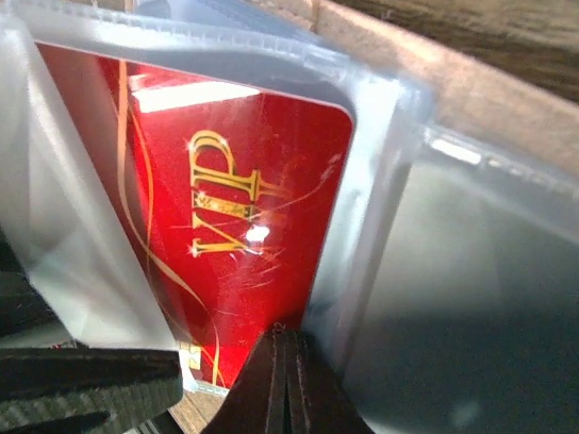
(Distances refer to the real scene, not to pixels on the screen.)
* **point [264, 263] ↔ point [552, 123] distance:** 5 cm
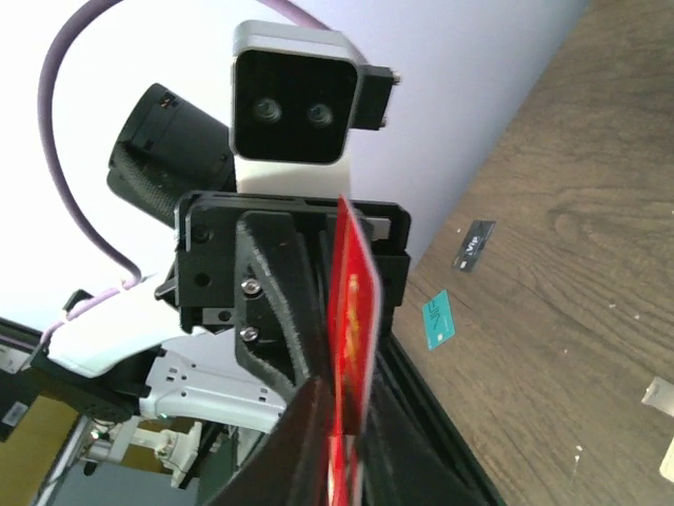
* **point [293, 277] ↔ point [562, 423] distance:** 38 cm
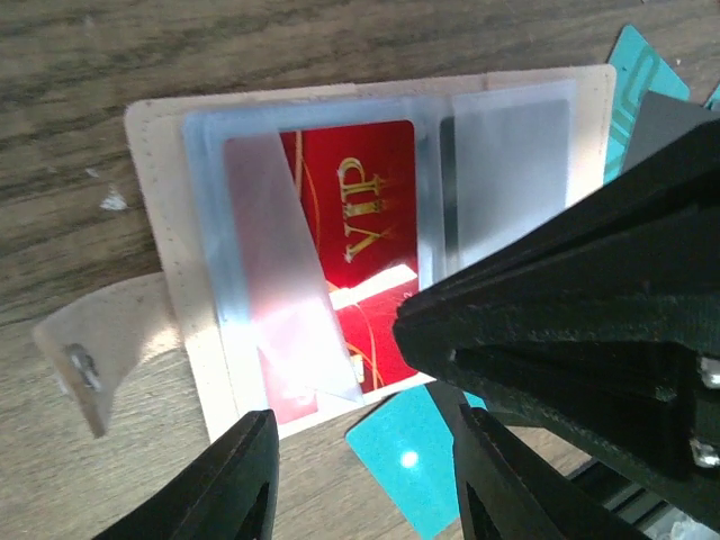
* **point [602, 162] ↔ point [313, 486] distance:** 17 cm
